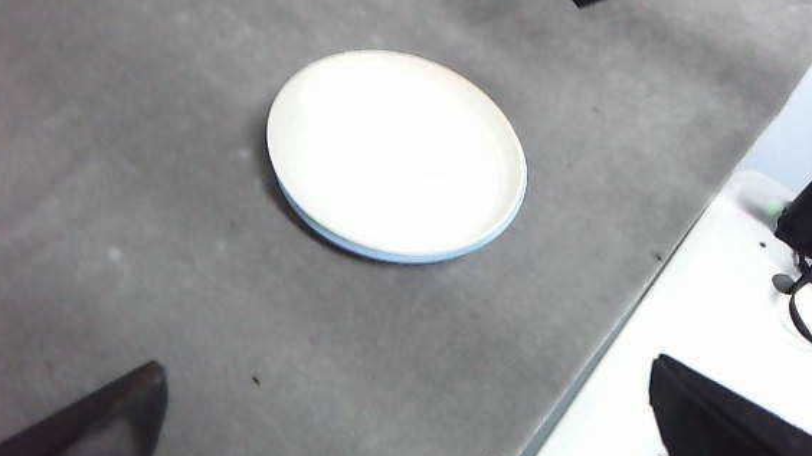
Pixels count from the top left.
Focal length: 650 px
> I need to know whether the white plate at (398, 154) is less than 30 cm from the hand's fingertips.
No
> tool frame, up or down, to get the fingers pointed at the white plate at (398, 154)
Down
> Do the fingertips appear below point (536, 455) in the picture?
No
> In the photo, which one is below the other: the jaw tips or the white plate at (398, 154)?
The jaw tips
